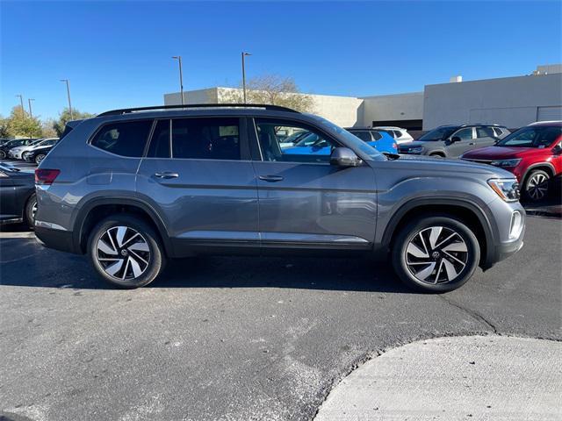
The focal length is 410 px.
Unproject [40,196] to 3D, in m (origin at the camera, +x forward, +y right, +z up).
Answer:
(4.44, -2.57, 0.16)

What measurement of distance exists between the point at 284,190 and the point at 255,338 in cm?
143

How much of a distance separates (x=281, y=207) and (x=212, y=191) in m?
0.70

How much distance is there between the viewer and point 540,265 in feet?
16.4

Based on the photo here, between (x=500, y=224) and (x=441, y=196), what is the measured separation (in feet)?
2.13

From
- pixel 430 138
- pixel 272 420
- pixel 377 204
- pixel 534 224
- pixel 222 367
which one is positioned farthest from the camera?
pixel 430 138

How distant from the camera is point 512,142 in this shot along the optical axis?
31.7 ft

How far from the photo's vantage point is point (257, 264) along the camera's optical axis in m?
5.24

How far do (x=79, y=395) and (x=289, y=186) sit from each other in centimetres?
241

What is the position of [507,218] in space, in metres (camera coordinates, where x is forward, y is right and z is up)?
(3.98, 2.17, -0.08)

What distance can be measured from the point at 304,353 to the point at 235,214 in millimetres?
1583

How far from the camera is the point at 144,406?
2570mm

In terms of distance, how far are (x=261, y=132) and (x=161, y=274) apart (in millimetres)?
2111

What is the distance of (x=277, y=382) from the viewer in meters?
2.77

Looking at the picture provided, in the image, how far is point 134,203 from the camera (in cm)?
425

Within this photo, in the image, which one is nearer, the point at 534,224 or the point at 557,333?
the point at 557,333

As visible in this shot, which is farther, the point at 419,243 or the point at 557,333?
the point at 419,243

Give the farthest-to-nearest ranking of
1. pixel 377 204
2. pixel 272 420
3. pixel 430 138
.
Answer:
pixel 430 138, pixel 377 204, pixel 272 420

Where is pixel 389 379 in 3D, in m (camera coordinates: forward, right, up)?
(2.79, 0.73, -1.14)

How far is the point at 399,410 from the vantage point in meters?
2.49

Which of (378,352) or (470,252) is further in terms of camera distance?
(470,252)

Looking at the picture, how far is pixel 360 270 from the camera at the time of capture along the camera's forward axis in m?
4.94

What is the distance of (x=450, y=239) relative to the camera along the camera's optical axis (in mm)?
4070
